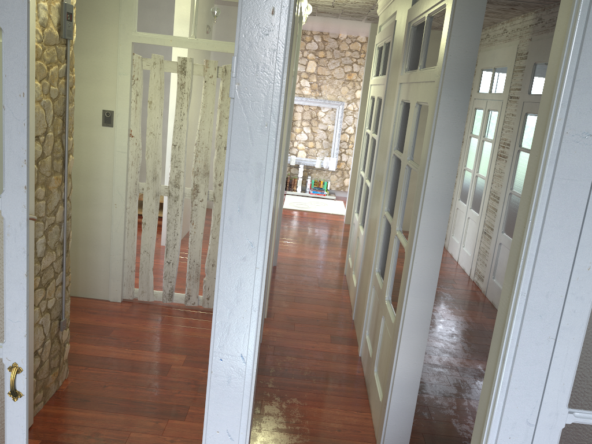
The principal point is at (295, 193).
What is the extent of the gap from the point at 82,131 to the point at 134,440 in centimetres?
245

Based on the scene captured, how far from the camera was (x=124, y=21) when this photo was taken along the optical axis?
396cm

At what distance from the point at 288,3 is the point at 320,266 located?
15.9 feet

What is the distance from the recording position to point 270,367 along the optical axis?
3669 mm

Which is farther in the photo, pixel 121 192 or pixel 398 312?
pixel 121 192

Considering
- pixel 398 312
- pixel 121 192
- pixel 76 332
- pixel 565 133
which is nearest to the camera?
pixel 565 133

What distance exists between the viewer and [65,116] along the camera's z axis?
2.85 m

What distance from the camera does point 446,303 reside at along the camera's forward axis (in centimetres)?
522

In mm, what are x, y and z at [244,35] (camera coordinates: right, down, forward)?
(-125, -380, 1234)

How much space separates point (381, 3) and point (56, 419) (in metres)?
4.33

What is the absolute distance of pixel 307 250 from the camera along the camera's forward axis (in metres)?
6.43

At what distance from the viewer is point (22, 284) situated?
4.57 feet

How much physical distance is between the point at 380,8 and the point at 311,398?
364 centimetres

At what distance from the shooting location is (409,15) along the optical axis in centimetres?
347

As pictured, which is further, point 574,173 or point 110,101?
point 110,101

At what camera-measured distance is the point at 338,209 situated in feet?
28.7

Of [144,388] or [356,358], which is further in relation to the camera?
[356,358]

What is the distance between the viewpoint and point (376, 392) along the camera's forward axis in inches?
125

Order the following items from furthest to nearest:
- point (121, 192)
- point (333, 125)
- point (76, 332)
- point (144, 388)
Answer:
point (333, 125)
point (121, 192)
point (76, 332)
point (144, 388)

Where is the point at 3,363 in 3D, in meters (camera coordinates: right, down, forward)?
(-0.83, 0.49, 1.46)

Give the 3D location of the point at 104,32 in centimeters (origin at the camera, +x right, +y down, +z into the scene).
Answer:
(-149, -125, 400)

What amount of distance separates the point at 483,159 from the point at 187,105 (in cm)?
371

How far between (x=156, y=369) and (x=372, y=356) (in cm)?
147
